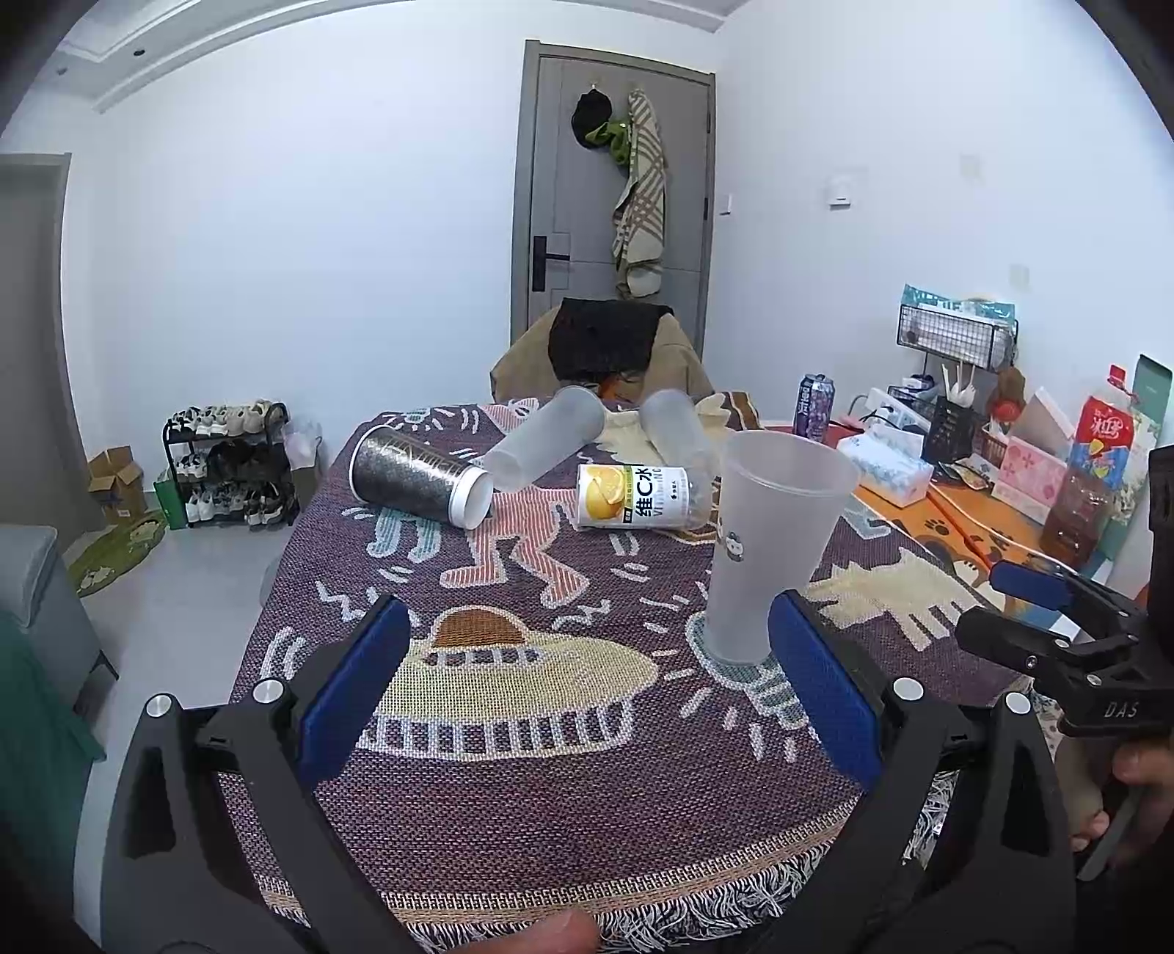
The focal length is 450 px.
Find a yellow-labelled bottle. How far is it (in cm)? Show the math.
Location: (639, 496)
Opposite edges: (643, 528), (644, 465)
Apparent span = √((644 − 643)² + (528 − 465)²) = 63 px
Real span ≈ 5.9 cm
Depth = focal length × real span ÷ apparent span = 450 × 5.9 ÷ 63 = 42.1 cm
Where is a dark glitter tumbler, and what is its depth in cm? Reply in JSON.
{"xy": [419, 478], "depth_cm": 40.8}
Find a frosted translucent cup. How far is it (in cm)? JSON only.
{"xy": [771, 547], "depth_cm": 23.2}
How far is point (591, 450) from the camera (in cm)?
63.4
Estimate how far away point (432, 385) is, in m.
1.829
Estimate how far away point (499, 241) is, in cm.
164.5
